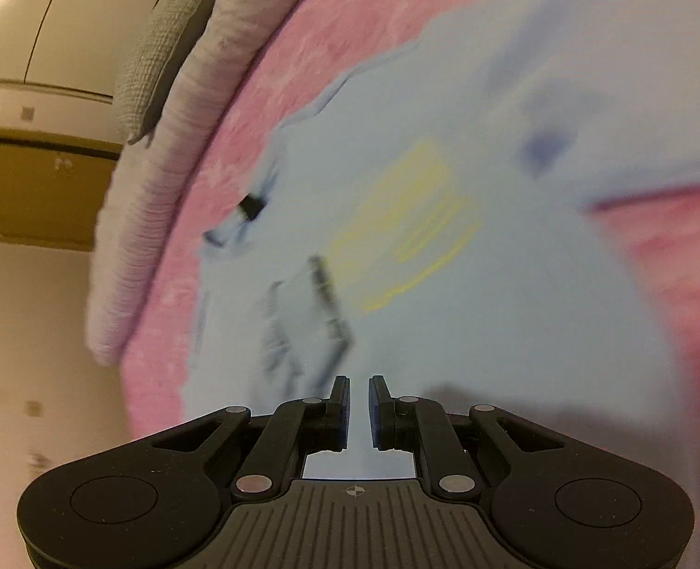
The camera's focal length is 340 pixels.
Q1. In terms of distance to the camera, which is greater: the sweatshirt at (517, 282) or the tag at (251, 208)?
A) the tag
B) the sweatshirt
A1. A) the tag

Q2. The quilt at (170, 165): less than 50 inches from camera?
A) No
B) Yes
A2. B) Yes

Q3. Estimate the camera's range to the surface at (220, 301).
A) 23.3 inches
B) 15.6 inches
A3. B) 15.6 inches

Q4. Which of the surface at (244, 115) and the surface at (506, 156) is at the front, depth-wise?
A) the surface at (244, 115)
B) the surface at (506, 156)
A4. B) the surface at (506, 156)

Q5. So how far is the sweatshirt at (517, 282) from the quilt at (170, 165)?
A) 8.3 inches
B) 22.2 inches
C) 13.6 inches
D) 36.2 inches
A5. B) 22.2 inches

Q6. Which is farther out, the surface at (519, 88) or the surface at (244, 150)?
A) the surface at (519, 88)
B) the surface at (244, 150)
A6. B) the surface at (244, 150)

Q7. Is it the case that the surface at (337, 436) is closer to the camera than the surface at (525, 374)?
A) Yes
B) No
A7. A) Yes

